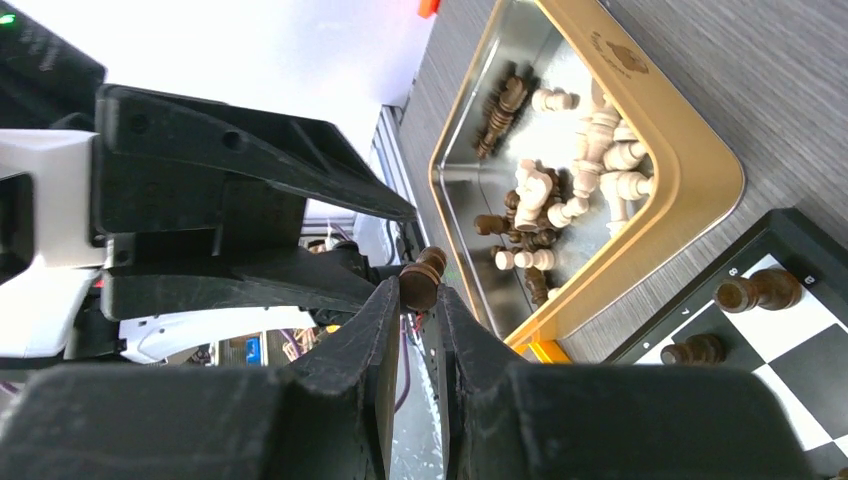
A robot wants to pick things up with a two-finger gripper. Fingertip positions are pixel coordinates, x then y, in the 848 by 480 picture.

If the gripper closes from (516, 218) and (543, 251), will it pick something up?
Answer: No

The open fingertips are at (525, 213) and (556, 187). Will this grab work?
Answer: No

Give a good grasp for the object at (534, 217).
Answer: [[516, 233], [561, 160]]

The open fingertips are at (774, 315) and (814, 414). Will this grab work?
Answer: No

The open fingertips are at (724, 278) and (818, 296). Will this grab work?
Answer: Yes

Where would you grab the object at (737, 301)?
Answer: [[754, 245], [787, 336]]

